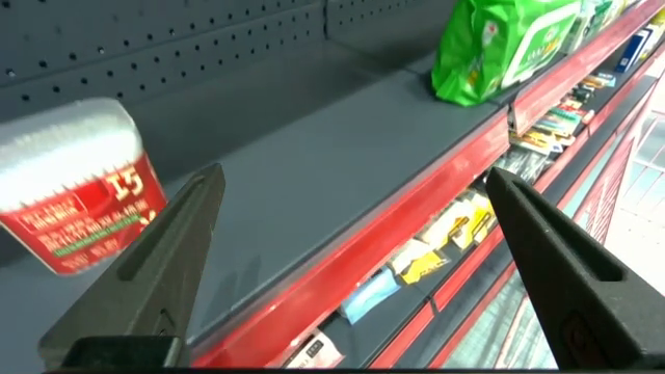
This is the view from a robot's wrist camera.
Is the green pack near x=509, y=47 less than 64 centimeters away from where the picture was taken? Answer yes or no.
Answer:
Yes
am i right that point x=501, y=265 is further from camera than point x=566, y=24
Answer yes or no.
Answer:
Yes
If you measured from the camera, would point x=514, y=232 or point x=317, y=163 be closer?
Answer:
Point x=514, y=232
